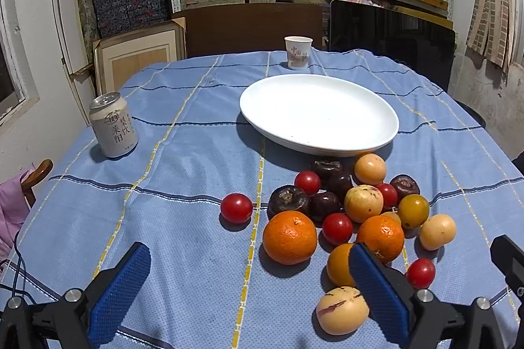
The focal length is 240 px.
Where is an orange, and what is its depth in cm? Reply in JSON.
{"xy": [290, 238], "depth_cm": 18.5}
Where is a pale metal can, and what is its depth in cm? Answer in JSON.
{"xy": [109, 114], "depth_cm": 29.2}
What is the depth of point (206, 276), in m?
0.199
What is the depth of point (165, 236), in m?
0.231
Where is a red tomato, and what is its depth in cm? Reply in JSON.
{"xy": [236, 206], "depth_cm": 23.0}
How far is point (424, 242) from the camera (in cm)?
18.6
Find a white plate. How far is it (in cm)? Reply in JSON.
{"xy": [314, 114], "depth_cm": 38.8}
